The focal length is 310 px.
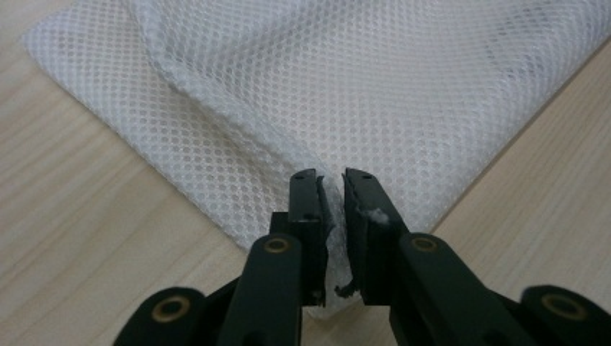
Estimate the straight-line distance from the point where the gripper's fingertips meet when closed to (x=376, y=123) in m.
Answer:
0.038

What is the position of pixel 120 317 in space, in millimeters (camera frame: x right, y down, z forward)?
(-66, 52, 111)

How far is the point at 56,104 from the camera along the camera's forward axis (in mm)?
141

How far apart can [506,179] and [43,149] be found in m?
0.202

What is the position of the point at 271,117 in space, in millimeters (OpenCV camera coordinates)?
(-14, -24, 133)

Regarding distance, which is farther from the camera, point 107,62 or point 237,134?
point 107,62

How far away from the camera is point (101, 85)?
0.136 m

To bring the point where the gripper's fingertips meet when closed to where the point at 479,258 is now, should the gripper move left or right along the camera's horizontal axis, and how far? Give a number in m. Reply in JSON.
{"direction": "right", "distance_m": 0.058}

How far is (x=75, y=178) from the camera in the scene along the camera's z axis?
13.0 cm

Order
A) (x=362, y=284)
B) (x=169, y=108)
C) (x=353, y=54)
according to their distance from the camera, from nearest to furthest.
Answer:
(x=362, y=284), (x=169, y=108), (x=353, y=54)

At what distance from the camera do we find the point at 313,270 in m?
0.076

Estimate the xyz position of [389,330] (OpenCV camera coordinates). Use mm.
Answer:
(26, 49, 97)

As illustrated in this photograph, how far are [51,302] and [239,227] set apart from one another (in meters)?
0.077

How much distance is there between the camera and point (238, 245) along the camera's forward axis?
4.08 inches

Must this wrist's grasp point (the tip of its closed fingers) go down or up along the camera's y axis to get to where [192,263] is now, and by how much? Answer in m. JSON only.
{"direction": "down", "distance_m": 0.027}

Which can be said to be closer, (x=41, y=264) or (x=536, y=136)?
(x=41, y=264)

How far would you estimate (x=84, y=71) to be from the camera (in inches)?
5.54

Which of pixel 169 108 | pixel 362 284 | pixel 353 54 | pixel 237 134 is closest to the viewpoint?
pixel 362 284

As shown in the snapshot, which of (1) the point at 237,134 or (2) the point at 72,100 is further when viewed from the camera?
(2) the point at 72,100

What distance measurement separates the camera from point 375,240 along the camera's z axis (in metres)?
0.074

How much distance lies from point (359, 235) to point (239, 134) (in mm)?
54

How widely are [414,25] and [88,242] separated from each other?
18.3cm

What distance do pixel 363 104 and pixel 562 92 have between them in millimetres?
99

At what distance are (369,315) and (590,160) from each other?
0.405ft

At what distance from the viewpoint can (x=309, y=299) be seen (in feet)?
0.253

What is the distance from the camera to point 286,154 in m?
0.103

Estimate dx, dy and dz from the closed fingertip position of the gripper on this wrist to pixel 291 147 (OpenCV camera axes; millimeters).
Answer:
(-14, -16, -7)
